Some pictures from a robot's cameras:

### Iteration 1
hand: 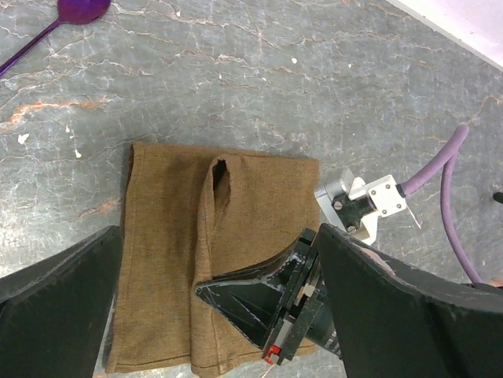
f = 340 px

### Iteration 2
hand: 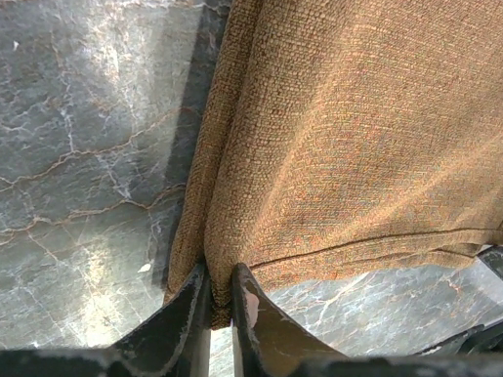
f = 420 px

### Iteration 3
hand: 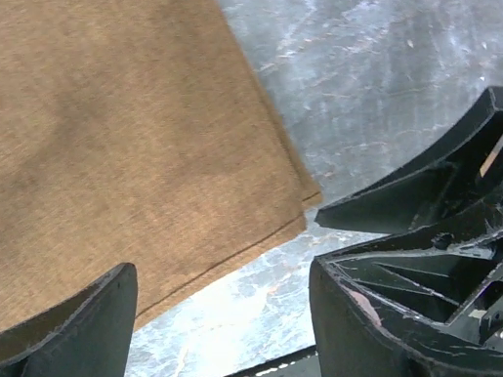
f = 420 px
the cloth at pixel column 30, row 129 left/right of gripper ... left
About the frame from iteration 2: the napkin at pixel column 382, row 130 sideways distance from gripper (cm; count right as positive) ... +6
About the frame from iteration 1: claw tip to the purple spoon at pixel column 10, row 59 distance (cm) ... 27
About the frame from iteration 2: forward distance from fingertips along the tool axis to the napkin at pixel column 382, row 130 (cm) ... 5
